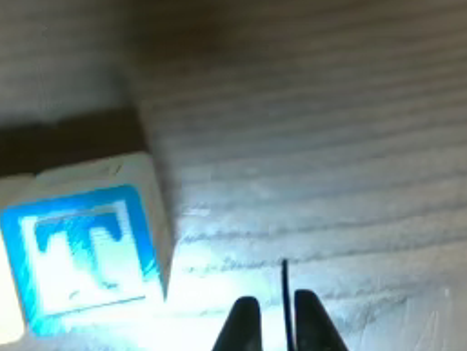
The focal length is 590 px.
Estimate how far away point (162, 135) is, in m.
0.15
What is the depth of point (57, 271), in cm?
12.4
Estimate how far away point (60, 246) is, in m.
0.12
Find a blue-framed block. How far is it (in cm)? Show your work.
Pixel: (84, 264)
Endpoints: (15, 275), (150, 239)
Size in the image = sqrt((150 - 15)^2 + (275 - 239)^2) = 140 px
True size: about 2.9 cm
Depth = focal length * true size / size in the image = 590 * 2.9 / 140 = 12.2 cm
